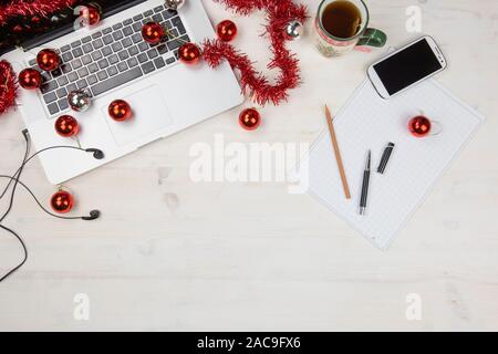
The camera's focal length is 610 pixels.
<question>From the viewpoint of this shot, is the laptop keyboard seen at (x=112, y=58) under 59 centimetres away? (yes/no)</question>
<answer>No</answer>
<question>Give the depth of the wooden pencil seen at (x=338, y=153) relative to the camera.</question>
<answer>It's 108.7 centimetres away.</answer>
<question>Guess how far the laptop key seen at (x=116, y=81) is from the lens.</question>
<answer>107.8 centimetres or so.</answer>
<question>The black pen seen at (x=365, y=185): less than 220 centimetres from camera? (yes/no)</question>
<answer>Yes</answer>
<question>Say the depth of the white paper notepad seen at (x=403, y=162).</question>
<answer>About 109.1 centimetres from the camera.</answer>
